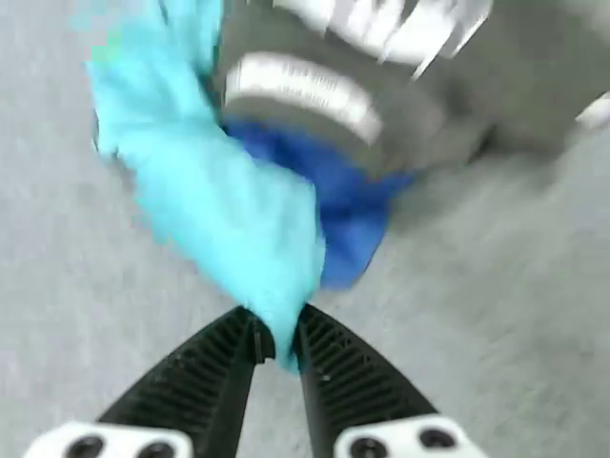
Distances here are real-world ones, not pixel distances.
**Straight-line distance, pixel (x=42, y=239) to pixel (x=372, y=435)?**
25.9 centimeters

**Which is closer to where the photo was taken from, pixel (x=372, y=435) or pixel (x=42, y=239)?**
pixel (x=372, y=435)

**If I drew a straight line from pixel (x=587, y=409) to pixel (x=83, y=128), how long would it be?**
35.5 centimeters

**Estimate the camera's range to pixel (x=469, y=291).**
26.7 centimeters

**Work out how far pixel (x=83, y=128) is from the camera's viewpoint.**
26.9 centimeters

